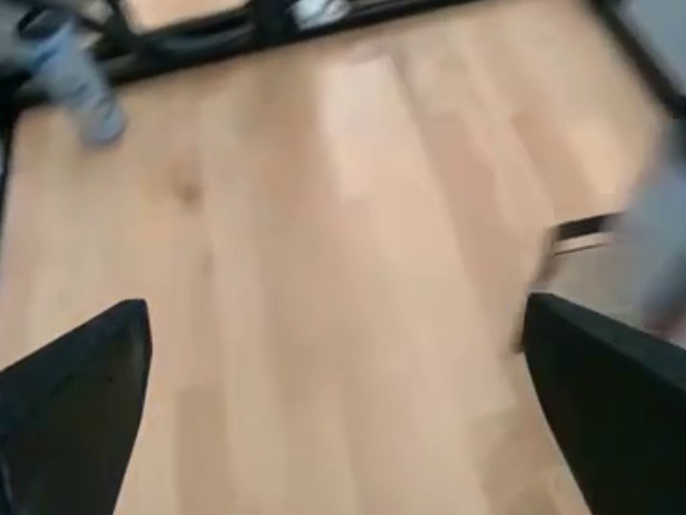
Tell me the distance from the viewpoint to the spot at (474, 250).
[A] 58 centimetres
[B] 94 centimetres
[A]

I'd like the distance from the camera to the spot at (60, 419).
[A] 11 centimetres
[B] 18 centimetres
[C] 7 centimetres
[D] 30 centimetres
[C]

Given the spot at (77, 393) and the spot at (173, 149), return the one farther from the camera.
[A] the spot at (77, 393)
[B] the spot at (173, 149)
[B]

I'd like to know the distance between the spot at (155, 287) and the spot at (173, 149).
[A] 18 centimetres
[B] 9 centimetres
[A]

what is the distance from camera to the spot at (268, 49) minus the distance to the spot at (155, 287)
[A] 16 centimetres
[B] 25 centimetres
[A]

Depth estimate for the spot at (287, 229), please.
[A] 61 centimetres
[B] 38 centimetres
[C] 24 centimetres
[A]

